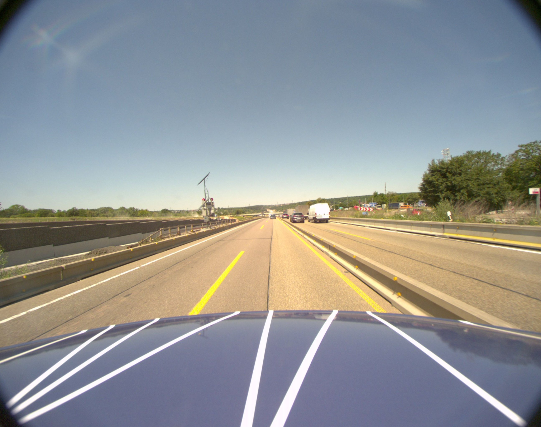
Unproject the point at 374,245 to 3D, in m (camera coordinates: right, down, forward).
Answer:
(4.93, 1.43, 9.06)

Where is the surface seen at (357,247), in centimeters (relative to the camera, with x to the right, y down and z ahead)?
(402, 148, 886)

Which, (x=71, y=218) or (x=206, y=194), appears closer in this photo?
(x=206, y=194)

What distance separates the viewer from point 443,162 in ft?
94.6

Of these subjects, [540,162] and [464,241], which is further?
[540,162]

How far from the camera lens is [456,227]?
9189mm

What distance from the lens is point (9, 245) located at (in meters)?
26.0

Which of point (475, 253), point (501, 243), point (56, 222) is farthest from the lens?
point (56, 222)

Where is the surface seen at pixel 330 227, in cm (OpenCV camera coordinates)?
(618, 123, 2003)

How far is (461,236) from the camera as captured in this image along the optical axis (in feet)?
29.6

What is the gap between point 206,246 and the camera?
10.6 m

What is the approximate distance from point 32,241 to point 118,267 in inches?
1480

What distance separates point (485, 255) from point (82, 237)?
5195 cm

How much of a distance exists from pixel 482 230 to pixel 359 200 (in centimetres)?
1913

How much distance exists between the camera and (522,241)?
681cm

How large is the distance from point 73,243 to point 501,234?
51616 millimetres

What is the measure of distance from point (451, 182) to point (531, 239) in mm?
29504

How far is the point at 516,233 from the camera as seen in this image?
274 inches

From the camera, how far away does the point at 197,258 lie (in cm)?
753

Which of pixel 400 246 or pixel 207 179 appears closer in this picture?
pixel 400 246

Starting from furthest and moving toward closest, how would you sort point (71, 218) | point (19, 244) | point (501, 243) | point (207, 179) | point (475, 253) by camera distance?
point (71, 218), point (19, 244), point (207, 179), point (501, 243), point (475, 253)

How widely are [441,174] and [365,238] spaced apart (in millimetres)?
28437

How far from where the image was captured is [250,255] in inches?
303
